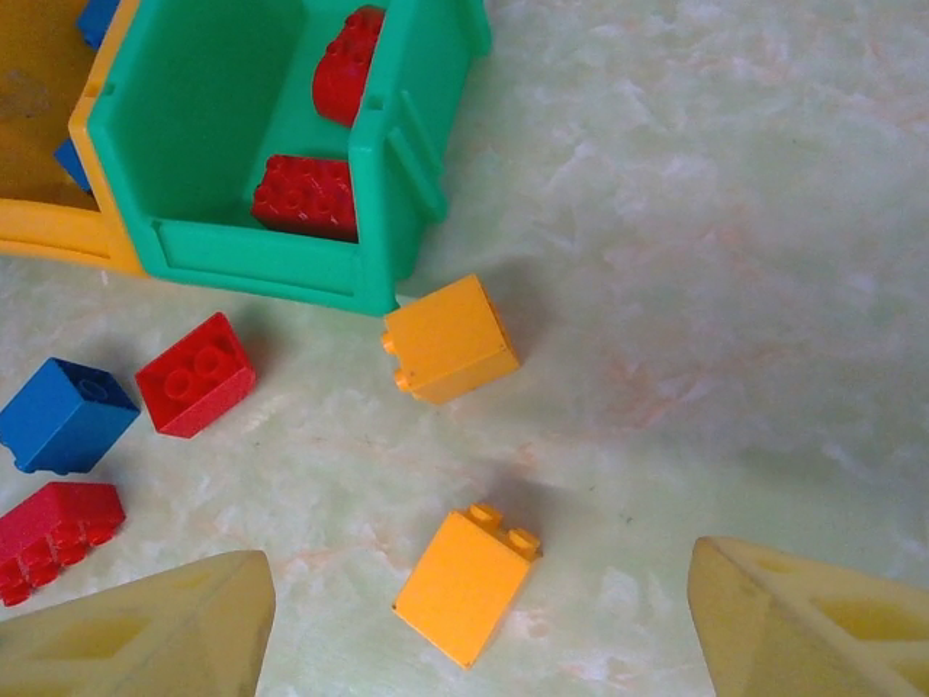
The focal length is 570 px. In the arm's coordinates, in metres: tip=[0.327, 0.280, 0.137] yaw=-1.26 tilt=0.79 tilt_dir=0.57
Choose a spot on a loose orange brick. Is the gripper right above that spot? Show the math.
Loose orange brick: pixel (468, 581)
Where the gripper would land: (564, 551)
Offset right in the picture: about -0.027 m
Offset up in the picture: about -0.008 m
Picture right, in the arm's axes = (cos(yaw), sin(yaw)) = (cos(-1.26), sin(-1.26)) = (0.306, -0.952)
Picture up, in the arm's axes = (-sin(yaw), cos(yaw)) = (0.952, 0.306)
Move = offset right * picture right + offset up * picture up = -0.027 * (0.306, -0.952) + (-0.008) * (0.952, 0.306) = (-0.016, 0.023) m
Target = tip + move = (0.327, 0.280) + (-0.016, 0.023) = (0.311, 0.303) m
Distance to move = sqrt((-0.016)^2 + 0.023^2) = 0.028 m
Lined up (within 0.02 m)? 0.028 >= 0.02, so no
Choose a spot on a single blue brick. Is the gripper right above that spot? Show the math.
Single blue brick: pixel (66, 417)
Where the gripper would land: (564, 551)
Offset right in the picture: about -0.201 m
Offset up in the picture: about 0.056 m
Picture right, in the arm's axes = (cos(yaw), sin(yaw)) = (cos(-1.26), sin(-1.26)) = (0.306, -0.952)
Picture up, in the arm's axes = (-sin(yaw), cos(yaw)) = (0.952, 0.306)
Move = offset right * picture right + offset up * picture up = -0.201 * (0.306, -0.952) + 0.056 * (0.952, 0.306) = (-0.008, 0.208) m
Target = tip + move = (0.327, 0.280) + (-0.008, 0.208) = (0.319, 0.488) m
Distance to move = sqrt((-0.008)^2 + 0.208^2) = 0.208 m
Lined up (within 0.02 m)? 0.208 >= 0.02, so no
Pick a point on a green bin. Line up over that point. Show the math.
Green bin: pixel (407, 160)
Where the gripper would land: (564, 551)
Offset right in the picture: about -0.039 m
Offset up in the picture: about 0.131 m
Picture right, in the arm's axes = (cos(yaw), sin(yaw)) = (cos(-1.26), sin(-1.26)) = (0.306, -0.952)
Picture up, in the arm's axes = (-sin(yaw), cos(yaw)) = (0.952, 0.306)
Move = offset right * picture right + offset up * picture up = -0.039 * (0.306, -0.952) + 0.131 * (0.952, 0.306) = (0.113, 0.077) m
Target = tip + move = (0.327, 0.280) + (0.113, 0.077) = (0.440, 0.357) m
Distance to move = sqrt(0.113^2 + 0.077^2) = 0.137 m
Lined up before the move (within 0.02 m)? 0.137 >= 0.02, so no
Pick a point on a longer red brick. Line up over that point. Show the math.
Longer red brick: pixel (55, 535)
Where the gripper would land: (564, 551)
Offset right in the picture: about -0.200 m
Offset up in the picture: about 0.009 m
Picture right, in the arm's axes = (cos(yaw), sin(yaw)) = (cos(-1.26), sin(-1.26)) = (0.306, -0.952)
Picture up, in the arm's axes = (-sin(yaw), cos(yaw)) = (0.952, 0.306)
Move = offset right * picture right + offset up * picture up = -0.200 * (0.306, -0.952) + 0.009 * (0.952, 0.306) = (-0.053, 0.193) m
Target = tip + move = (0.327, 0.280) + (-0.053, 0.193) = (0.274, 0.473) m
Distance to move = sqrt((-0.053)^2 + 0.193^2) = 0.200 m
Lined up before the move (within 0.02 m)? 0.200 >= 0.02, so no
